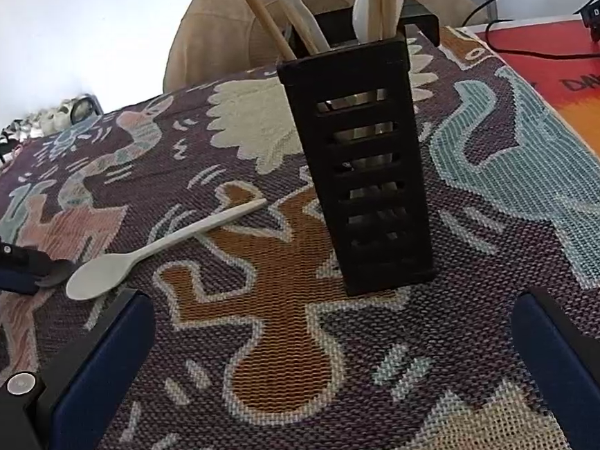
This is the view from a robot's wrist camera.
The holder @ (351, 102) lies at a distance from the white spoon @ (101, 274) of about 8.4 in.
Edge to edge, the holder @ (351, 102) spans 1.7 in.
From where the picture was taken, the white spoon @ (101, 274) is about 10.0 in away.
